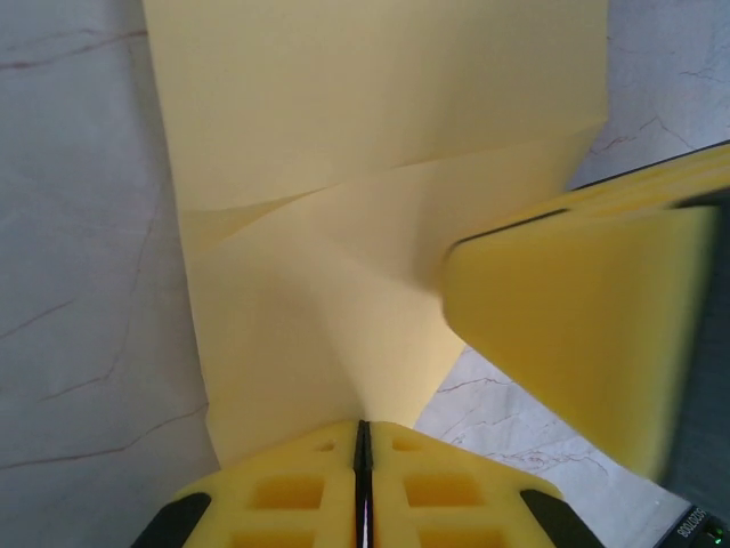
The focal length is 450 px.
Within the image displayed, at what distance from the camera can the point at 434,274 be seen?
0.305ft

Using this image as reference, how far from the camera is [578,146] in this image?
0.112 meters

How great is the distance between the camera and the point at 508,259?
0.070 meters

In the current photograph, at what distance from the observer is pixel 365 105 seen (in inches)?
2.91

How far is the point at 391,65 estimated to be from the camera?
7.5cm

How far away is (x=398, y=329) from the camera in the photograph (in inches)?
3.59

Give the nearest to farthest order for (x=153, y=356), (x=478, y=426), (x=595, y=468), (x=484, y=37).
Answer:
(x=153, y=356) → (x=484, y=37) → (x=478, y=426) → (x=595, y=468)

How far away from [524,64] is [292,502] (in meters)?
0.095

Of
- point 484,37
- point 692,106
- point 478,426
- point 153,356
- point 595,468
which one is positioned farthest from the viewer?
point 595,468

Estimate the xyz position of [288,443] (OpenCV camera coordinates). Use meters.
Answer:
(-0.013, 0.031, 0.082)

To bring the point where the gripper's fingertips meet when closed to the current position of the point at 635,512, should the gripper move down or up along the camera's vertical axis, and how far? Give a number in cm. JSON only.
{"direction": "down", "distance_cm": 8.8}

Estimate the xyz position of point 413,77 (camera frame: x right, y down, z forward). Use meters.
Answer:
(0.010, -0.035, 0.078)

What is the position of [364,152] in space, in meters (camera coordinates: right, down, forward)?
(0.001, -0.021, 0.076)

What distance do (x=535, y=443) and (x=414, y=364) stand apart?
0.238 feet

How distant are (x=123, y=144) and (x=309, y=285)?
3.5cm

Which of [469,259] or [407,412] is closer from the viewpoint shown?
[469,259]

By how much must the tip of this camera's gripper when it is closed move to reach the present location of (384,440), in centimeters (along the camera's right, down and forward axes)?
(0.4, -0.6, -1.4)

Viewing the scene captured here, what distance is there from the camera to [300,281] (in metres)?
0.075

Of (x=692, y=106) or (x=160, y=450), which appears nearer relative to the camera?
(x=160, y=450)

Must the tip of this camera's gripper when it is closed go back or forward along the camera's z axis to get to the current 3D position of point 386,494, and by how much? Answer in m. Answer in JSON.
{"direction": "back", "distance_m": 0.031}

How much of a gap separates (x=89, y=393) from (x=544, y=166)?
0.102 metres

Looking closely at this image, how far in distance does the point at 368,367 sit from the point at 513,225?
0.126 feet

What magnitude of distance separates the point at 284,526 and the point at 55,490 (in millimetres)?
33

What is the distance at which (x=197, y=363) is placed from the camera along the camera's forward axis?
69mm

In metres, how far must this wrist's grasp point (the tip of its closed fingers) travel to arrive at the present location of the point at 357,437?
0.014

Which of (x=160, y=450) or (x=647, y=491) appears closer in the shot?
(x=160, y=450)

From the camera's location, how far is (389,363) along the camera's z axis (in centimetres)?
9.2
